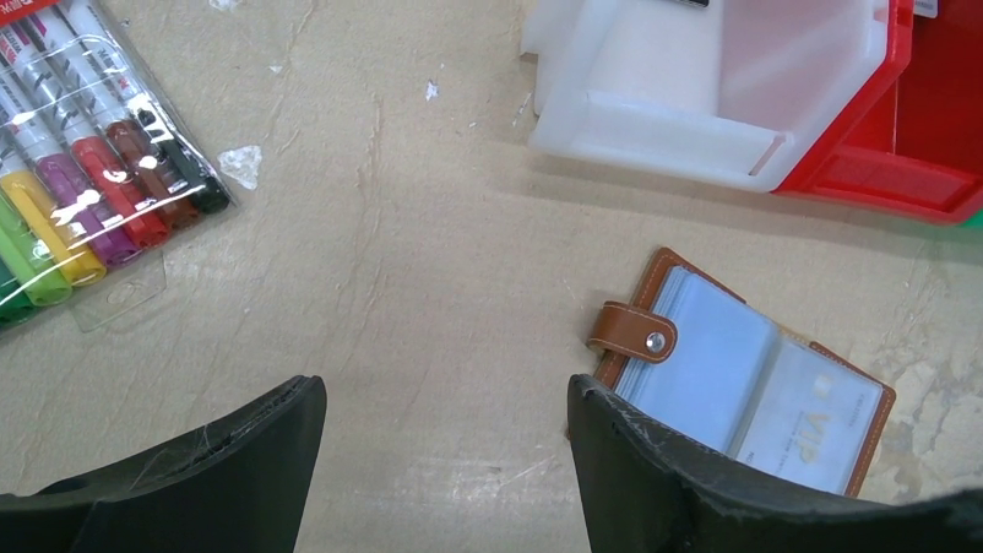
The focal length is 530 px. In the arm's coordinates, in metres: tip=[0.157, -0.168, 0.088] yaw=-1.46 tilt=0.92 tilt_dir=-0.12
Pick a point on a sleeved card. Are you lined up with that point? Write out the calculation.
Sleeved card: at (807, 423)
Spot straight below the gripper: (399, 368)
Error right in the picture ≈ 0.203 m
Error up in the picture ≈ -0.031 m
Picture right, in the arm's axes = (cos(yaw), sin(yaw)) = (cos(-1.46), sin(-1.46)) = (0.111, -0.994)
Picture up, in the arm's axes = (-sin(yaw), cos(yaw)) = (0.994, 0.111)
Move = error right * picture right + error up * picture up = 0.203 * (0.111, -0.994) + (-0.031) * (0.994, 0.111) = (-0.008, -0.205) m
Goal = tip + move = (0.157, -0.168) + (-0.008, -0.205) = (0.149, -0.373) m
Distance to move = sqrt((-0.008)^2 + (-0.205)^2) = 0.205 m
Lined up (within 0.02 m)? 0.205 >= 0.02, so no
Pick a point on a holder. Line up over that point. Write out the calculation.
Holder: at (634, 332)
Spot straight below the gripper: (399, 368)
Error right in the picture ≈ 0.100 m
Error up in the picture ≈ 0.015 m
Picture right, in the arm's axes = (cos(yaw), sin(yaw)) = (cos(-1.46), sin(-1.46)) = (0.111, -0.994)
Picture up, in the arm's axes = (-sin(yaw), cos(yaw)) = (0.994, 0.111)
Move = error right * picture right + error up * picture up = 0.100 * (0.111, -0.994) + 0.015 * (0.994, 0.111) = (0.026, -0.098) m
Goal = tip + move = (0.157, -0.168) + (0.026, -0.098) = (0.183, -0.266) m
Distance to move = sqrt(0.026^2 + (-0.098)^2) = 0.101 m
Lined up before the move (within 0.02 m)? 0.101 >= 0.02, so no
